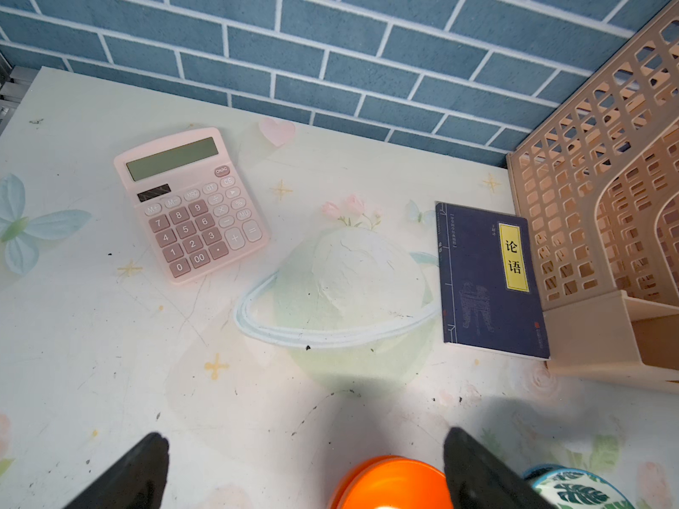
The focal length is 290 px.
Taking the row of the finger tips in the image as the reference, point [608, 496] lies below it.
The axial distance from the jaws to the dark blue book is 26.2 cm.
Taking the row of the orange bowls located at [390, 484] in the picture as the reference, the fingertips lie above it.
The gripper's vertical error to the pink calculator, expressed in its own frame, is 1.0 cm up.
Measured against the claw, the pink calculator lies left.
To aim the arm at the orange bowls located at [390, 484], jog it 7.4 cm to the right and 17.2 cm down.
